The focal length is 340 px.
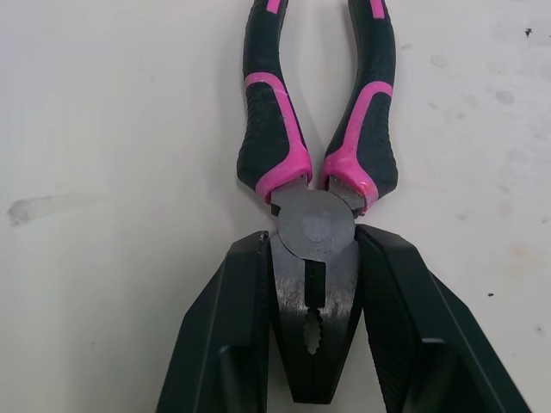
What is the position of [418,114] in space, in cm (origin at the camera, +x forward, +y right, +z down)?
(13.1, 5.5, -3.6)

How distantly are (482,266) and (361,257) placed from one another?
5.8 centimetres

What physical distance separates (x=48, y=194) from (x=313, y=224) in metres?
0.09

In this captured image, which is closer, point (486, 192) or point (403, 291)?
point (403, 291)

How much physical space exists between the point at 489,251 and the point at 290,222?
0.247ft

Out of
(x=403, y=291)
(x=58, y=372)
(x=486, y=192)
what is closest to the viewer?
(x=403, y=291)

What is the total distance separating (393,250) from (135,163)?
0.304 feet

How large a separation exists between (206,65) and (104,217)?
0.228 feet

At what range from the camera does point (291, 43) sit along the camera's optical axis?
140 millimetres

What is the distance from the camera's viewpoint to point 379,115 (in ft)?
0.35

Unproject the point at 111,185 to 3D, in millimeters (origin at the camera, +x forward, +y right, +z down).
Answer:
(119, -58, -8)

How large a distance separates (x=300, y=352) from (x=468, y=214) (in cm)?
8.0

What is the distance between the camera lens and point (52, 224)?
0.374ft

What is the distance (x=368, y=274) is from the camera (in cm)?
8.0

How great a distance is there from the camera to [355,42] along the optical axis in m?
0.14

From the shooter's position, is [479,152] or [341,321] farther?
[479,152]

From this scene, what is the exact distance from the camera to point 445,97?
0.13m

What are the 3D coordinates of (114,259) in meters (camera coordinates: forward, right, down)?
(0.110, -0.053, 0.017)

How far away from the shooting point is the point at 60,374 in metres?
0.10

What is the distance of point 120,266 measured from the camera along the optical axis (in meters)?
0.11

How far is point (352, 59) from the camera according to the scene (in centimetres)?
13.9

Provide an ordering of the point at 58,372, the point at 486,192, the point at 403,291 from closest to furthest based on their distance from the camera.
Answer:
the point at 403,291
the point at 58,372
the point at 486,192
